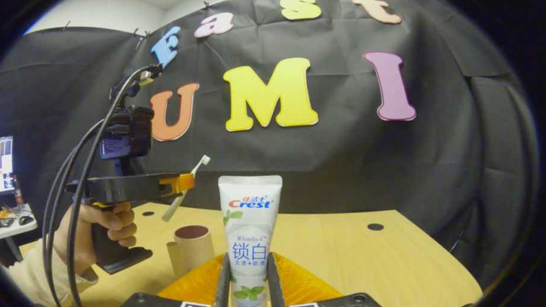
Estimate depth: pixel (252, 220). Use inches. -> 4.3 in
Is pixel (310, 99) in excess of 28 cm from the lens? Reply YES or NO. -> YES
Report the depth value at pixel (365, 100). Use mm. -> 557 mm
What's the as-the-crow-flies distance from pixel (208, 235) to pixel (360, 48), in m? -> 0.842 m
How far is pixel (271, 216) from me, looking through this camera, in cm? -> 11.2 cm
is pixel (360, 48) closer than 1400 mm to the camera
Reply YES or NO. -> YES
